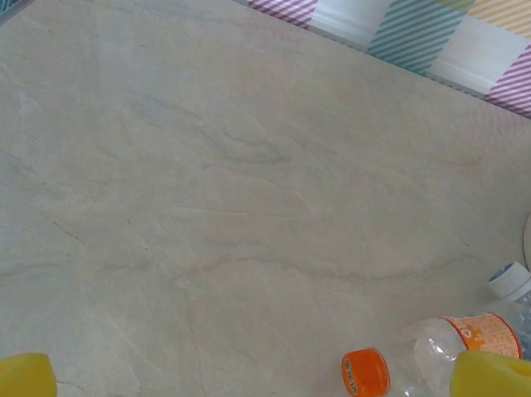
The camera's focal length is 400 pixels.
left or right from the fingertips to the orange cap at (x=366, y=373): Right
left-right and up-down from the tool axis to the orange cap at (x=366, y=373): Right: 7 cm, then down: 12 cm
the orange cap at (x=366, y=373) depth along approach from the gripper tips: 12 cm
